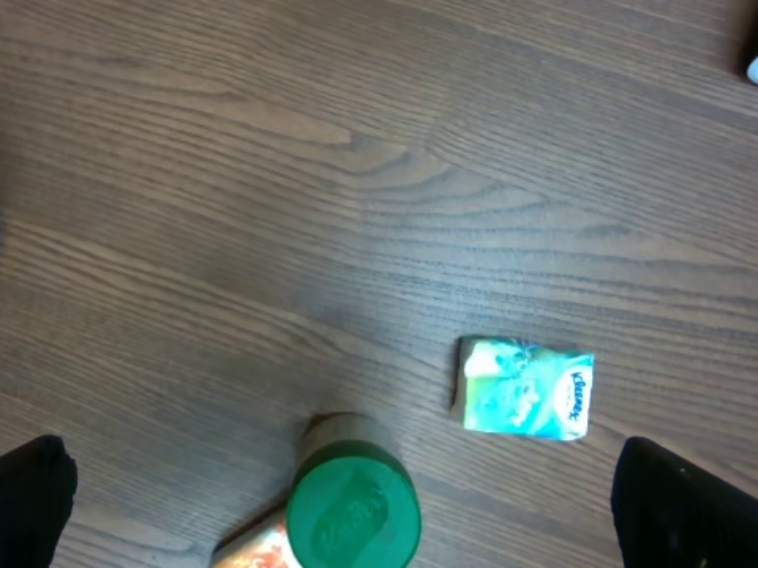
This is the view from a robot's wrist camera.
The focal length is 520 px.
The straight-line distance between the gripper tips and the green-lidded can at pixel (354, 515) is 0.162m.
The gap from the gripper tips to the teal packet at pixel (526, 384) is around 0.233m.
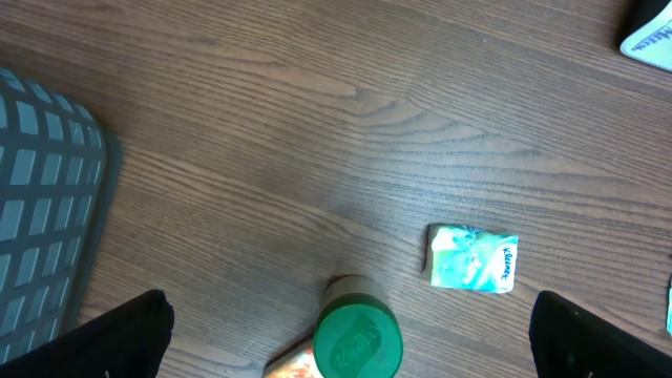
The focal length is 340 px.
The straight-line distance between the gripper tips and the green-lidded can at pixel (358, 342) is 0.162m.
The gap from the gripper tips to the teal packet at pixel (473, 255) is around 0.233m.
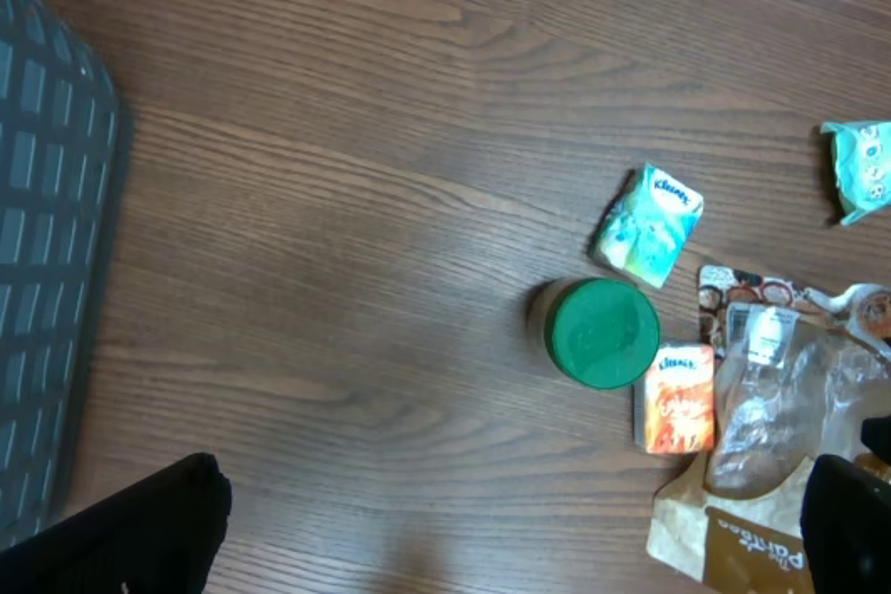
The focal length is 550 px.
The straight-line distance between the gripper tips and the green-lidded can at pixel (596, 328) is 0.229m.
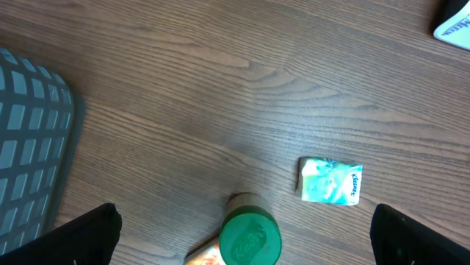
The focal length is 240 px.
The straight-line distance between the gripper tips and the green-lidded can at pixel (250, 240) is 0.162m.
